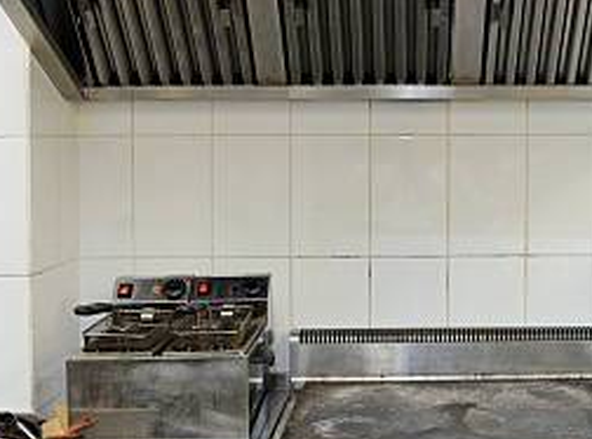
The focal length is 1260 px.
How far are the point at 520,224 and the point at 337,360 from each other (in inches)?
22.0

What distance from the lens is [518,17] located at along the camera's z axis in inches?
111

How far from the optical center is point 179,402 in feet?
8.18

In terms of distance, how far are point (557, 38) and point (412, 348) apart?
0.80m

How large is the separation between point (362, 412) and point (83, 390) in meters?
0.60

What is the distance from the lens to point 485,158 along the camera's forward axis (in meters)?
3.07

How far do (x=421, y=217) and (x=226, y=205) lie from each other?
0.47 meters

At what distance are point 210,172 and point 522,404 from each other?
3.13 ft

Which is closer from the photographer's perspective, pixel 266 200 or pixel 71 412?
pixel 71 412

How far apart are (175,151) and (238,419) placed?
86 cm

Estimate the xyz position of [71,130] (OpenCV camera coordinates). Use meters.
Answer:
(-0.52, -0.21, 3.11)

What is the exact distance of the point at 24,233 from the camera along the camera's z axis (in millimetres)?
2781

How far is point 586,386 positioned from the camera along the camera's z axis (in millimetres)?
2892

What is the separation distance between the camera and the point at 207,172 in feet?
10.2

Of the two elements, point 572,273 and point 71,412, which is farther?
point 572,273

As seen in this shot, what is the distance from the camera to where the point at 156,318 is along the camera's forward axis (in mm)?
2860

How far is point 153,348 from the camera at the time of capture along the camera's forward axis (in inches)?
102

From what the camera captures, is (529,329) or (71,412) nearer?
(71,412)

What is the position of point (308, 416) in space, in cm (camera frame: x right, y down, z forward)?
(3, 42, 269)

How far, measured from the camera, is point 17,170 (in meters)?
2.79

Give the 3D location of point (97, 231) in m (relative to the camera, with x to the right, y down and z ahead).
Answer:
(-0.47, 0.03, 3.14)
